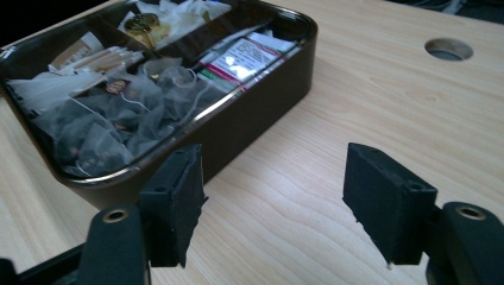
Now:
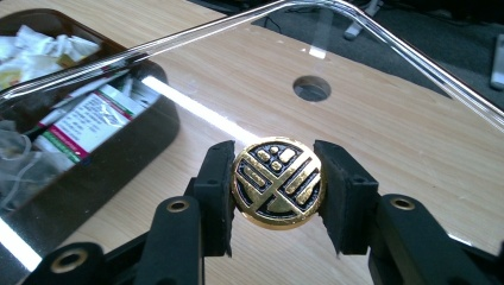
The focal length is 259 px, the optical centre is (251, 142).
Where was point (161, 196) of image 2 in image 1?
[304, 139]
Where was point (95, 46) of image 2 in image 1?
[228, 7]
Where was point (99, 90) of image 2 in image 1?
[247, 37]
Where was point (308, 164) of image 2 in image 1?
moved
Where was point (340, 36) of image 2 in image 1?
hidden
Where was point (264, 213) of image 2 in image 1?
moved
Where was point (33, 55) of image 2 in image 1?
[180, 12]
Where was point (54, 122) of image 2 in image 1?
[210, 62]
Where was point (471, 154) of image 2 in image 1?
out of view
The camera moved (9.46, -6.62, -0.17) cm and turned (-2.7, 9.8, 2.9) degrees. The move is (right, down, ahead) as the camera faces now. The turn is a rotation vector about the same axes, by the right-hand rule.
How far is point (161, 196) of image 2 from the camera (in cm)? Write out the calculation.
Same point in image 1: (304, 139)
Lens distortion: small
With the camera's turn undone = (304, 139) rotated by (2.7, -9.8, -2.9) degrees = (259, 125)
Parallax in x = 259 - 161 = 98 px
Pixels from centre = 259 - 251 = 8 px
Depth = (focal length * move right - pixels from centre * move ahead) / parallax = (259 * 9.46 - 8 * (-0.17)) / 98 = (2450.14 - (-1.36)) / 98 = 2451.5 / 98 = 25.0 cm
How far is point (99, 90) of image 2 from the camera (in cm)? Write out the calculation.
Same point in image 1: (247, 37)
Lens distortion: small
With the camera's turn undone = (247, 37) rotated by (2.7, -9.8, -2.9) degrees = (196, 22)
Parallax in x = 196 - 99 = 97 px
Pixels from centre = 196 - 251 = -55 px
Depth = (focal length * move right - pixels from centre * move ahead) / parallax = (259 * 9.46 - (-55) * (-0.17)) / 97 = (2450.14 - 9.35) / 97 = 2440.79 / 97 = 25.2 cm
